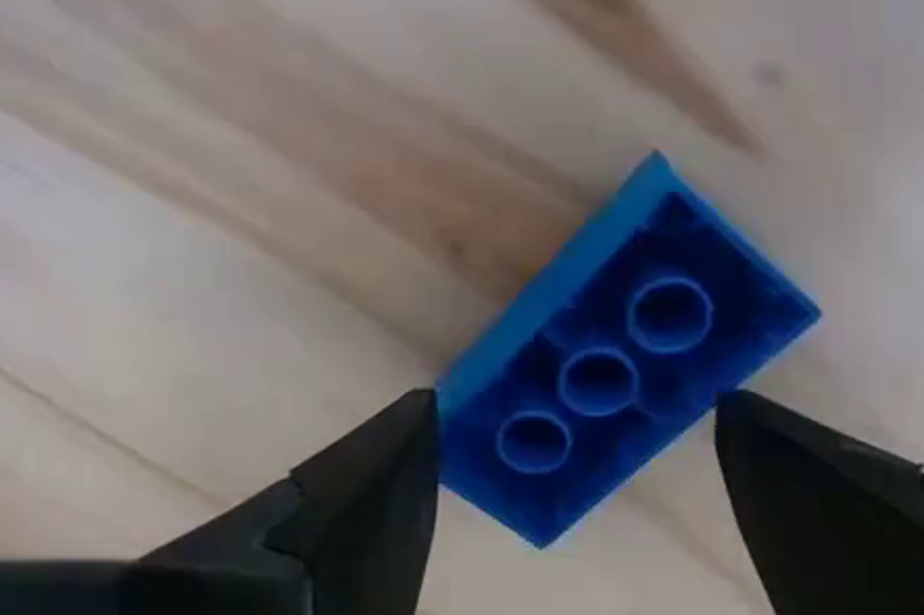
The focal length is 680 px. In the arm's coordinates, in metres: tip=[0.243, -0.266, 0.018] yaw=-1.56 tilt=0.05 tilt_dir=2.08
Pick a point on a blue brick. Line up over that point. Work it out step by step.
Blue brick: pixel (633, 342)
Spot straight below the gripper: (591, 417)
Error right in the image ≈ 0.006 m
Error up in the image ≈ 0.012 m
Image right, in the arm's axes = (cos(yaw), sin(yaw)) = (cos(-1.56), sin(-1.56)) = (0.011, -1.000)
Image up, in the arm's axes = (-sin(yaw), cos(yaw)) = (1.000, 0.011)
Move = error right × image right + error up × image up = 0.006 × (0.011, -1.000) + 0.012 × (1.000, 0.011) = (0.012, -0.006) m
Target = tip + move = (0.243, -0.266) + (0.012, -0.006) = (0.255, -0.272) m
Length of the move = √(0.012² + (-0.006)²) = 0.013 m
Already lined up (within 0.02 m)? 0.013 < 0.02, so yes
